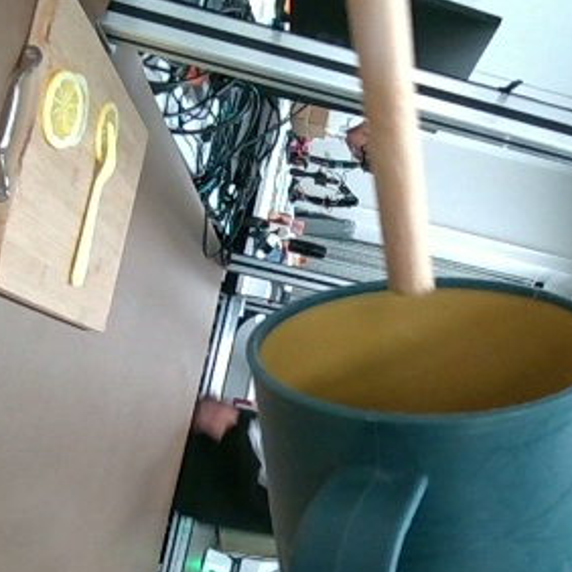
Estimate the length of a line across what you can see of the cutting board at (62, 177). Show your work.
True size ≈ 24.3 cm
Endpoints: (33, 306), (96, 31)
Size in pixels = √((96 - 33)² + (306 - 31)²) = 282 px
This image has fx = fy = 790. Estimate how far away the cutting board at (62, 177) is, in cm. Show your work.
Distance from the camera = focal length × true size / size in pixels = 790 × 24.3 / 282 = 68.1 cm
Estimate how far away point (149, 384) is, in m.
1.32
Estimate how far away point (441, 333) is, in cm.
20.6
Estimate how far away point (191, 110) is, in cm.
111.2
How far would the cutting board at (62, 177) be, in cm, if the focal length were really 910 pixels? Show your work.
Distance from the camera = focal length × true size / size in pixels = 910 × 24.3 / 282 = 78.4 cm
